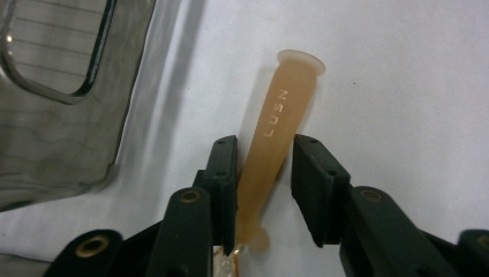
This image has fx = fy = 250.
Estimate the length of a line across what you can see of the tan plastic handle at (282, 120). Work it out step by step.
Physical span ≈ 8.8 cm
Endpoints: (244, 244), (304, 52)
Apparent span = √((304 - 244)² + (244 - 52)²) = 201 px
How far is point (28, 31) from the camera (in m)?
0.12
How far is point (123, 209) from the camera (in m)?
0.11
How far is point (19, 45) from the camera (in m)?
0.12
